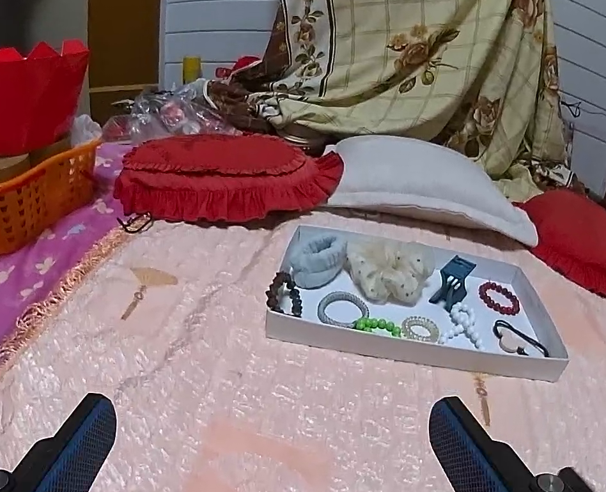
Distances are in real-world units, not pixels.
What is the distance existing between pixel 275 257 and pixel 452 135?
857 mm

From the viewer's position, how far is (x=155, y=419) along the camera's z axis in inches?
10.77

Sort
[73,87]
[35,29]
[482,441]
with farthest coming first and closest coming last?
[35,29] → [73,87] → [482,441]

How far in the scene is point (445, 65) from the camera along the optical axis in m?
1.014

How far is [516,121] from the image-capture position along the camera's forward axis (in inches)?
41.50

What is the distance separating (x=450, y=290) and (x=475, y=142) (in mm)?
861

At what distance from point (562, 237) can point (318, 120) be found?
68.7 cm

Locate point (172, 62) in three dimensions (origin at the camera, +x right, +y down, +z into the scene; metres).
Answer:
(-0.466, -0.699, 1.298)

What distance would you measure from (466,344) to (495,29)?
3.266ft

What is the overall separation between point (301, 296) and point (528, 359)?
0.264 m

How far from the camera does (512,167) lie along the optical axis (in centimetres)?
114.9

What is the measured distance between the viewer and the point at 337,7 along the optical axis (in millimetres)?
1061

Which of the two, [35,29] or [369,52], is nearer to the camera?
[369,52]

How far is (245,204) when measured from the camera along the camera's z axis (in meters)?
0.575

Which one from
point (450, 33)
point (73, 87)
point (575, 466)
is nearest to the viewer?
point (575, 466)

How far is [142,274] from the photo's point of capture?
454 mm

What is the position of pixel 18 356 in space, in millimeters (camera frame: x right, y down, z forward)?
(-280, 101, 302)

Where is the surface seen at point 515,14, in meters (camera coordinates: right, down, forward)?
(0.653, -0.725, 0.921)

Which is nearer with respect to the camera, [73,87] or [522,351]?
[522,351]

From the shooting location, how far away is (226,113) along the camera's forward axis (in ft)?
3.459

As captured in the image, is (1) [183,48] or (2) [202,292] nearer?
(2) [202,292]

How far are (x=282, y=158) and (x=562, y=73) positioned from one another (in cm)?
117.1

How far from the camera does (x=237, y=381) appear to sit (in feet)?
1.066
